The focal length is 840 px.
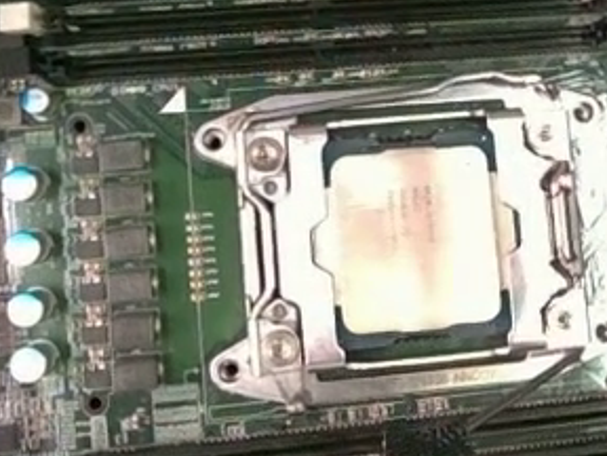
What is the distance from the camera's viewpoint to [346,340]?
0.206 meters

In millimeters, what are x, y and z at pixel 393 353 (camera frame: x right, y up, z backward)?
(22, -30, -207)

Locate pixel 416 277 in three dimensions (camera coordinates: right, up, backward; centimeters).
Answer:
(2.7, -1.2, -20.2)

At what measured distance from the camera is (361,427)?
20.7 centimetres

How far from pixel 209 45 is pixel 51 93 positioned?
0.040 metres

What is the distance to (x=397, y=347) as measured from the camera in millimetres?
208

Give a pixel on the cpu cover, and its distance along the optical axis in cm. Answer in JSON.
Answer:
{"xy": [565, 237], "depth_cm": 20.4}

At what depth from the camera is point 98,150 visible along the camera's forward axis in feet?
0.668

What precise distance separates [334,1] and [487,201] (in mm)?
63

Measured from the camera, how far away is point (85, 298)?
0.208 metres

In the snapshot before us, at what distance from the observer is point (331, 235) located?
20.3 centimetres

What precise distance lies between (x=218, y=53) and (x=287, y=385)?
82 millimetres

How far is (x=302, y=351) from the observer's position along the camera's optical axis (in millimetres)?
205

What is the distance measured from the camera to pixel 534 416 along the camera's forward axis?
207 mm
